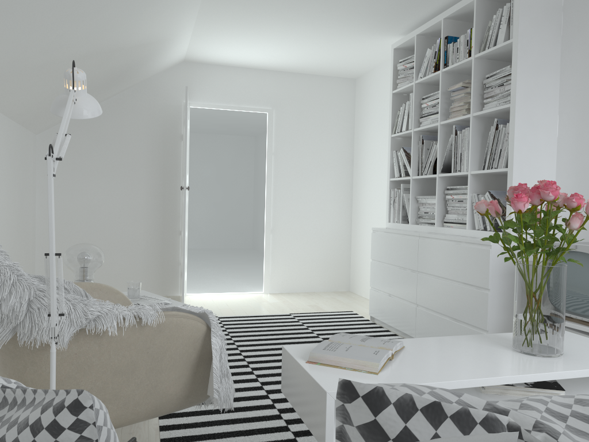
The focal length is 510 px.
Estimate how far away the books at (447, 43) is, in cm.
368.4
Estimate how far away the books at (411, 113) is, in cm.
412.3
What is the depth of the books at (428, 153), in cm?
406.5
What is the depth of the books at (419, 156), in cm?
408.1
